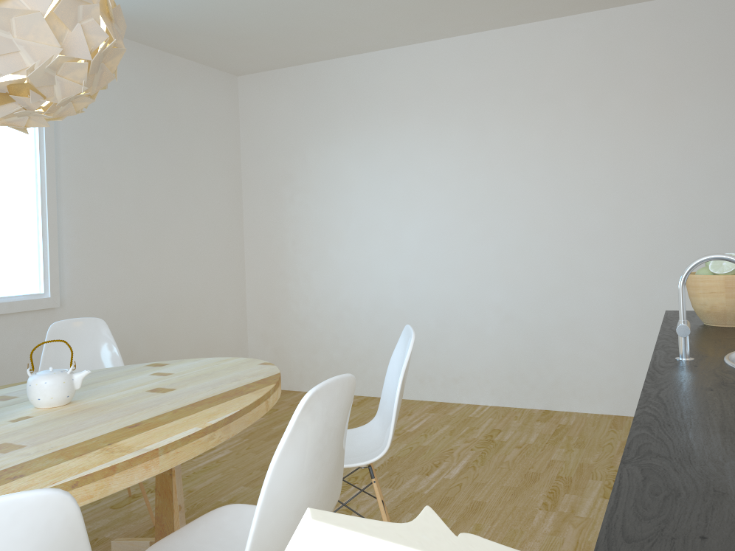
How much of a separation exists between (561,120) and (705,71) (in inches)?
35.7

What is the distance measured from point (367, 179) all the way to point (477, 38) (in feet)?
4.36

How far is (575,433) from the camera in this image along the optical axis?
13.3ft

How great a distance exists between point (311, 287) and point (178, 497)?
299 cm

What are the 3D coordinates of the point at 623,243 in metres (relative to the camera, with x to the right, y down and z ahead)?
(1.69, -0.22, 4.30)

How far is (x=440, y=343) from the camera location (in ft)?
16.1

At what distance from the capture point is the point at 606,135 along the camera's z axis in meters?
4.30

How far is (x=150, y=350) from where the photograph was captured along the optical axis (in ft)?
15.4

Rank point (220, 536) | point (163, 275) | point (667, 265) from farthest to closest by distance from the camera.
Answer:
point (163, 275) → point (667, 265) → point (220, 536)

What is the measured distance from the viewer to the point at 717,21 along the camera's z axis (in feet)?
13.0

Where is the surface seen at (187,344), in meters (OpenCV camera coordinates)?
(-1.37, 0.52, 5.03)

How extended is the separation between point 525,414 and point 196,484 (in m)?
2.22

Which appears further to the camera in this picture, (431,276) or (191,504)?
(431,276)

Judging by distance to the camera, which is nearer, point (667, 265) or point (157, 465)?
point (157, 465)

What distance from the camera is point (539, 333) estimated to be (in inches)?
181

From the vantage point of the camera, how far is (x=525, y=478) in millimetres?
3345

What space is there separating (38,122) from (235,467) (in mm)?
2366

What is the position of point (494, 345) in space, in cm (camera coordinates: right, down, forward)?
(92, 50, 473)

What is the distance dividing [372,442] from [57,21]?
1746 mm

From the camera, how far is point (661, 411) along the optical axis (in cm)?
97

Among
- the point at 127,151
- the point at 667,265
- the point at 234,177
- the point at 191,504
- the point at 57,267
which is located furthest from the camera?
the point at 234,177

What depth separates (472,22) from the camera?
14.5ft
